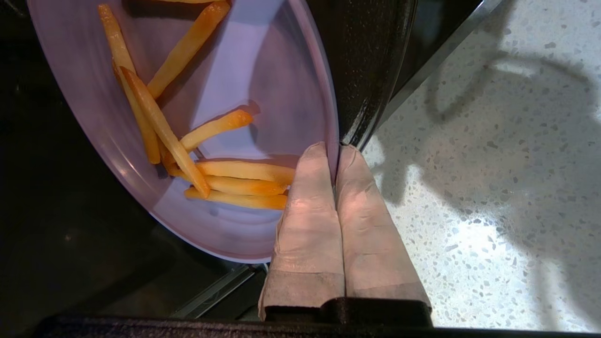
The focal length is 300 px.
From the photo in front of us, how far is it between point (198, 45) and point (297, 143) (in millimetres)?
76

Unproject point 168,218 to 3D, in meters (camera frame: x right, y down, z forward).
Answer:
(-0.089, 0.032, 0.201)

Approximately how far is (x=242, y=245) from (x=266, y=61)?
104 millimetres

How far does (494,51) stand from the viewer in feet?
0.453

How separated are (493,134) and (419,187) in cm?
5.0

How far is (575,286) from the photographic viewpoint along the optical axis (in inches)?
6.00

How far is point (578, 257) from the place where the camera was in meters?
0.147

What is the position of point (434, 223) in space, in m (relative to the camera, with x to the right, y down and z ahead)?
(0.083, 0.033, 0.186)

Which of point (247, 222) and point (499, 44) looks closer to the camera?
point (499, 44)

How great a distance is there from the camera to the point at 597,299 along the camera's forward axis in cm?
14.9

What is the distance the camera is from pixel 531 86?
5.31 inches

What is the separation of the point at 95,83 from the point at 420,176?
0.215m

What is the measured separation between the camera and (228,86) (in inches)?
6.47

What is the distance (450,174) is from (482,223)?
0.033 meters

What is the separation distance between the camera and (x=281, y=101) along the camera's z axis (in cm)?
14.7

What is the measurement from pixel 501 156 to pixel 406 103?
56 mm

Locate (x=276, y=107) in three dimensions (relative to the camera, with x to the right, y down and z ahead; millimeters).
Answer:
(-12, -31, 150)

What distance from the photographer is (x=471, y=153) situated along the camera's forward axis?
16.0 cm

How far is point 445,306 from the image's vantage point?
20.1 centimetres

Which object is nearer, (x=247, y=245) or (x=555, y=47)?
(x=555, y=47)
